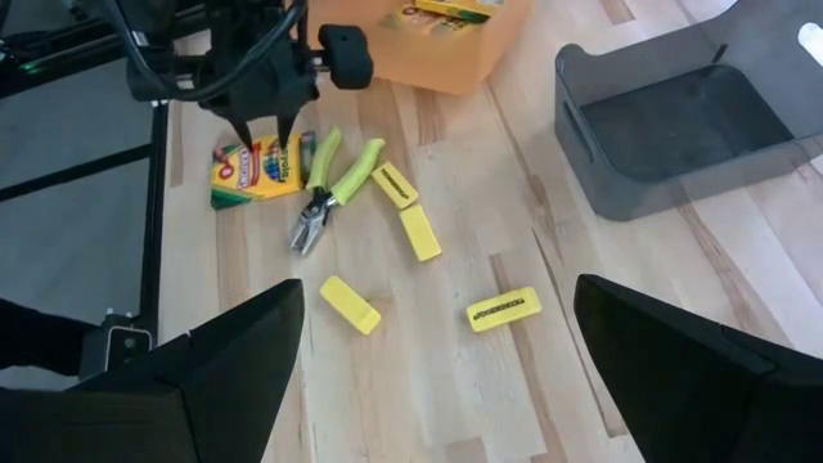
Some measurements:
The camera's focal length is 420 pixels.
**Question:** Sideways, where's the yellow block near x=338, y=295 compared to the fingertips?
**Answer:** 2.9 inches to the left or so.

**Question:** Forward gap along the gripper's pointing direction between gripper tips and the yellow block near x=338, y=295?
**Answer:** The yellow block near x=338, y=295: 8.8 inches.

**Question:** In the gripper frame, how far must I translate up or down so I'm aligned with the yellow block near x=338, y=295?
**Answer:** Move 4.9 inches down.

